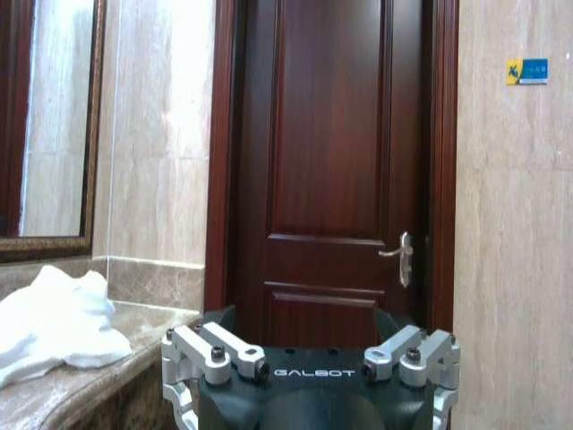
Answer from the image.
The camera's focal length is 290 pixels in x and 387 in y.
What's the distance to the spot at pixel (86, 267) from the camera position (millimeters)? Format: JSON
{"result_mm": 957}
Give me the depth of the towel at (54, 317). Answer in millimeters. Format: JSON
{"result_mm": 593}
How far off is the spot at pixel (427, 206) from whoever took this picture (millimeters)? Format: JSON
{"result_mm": 977}
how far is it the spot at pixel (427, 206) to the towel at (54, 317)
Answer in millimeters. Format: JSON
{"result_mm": 1032}
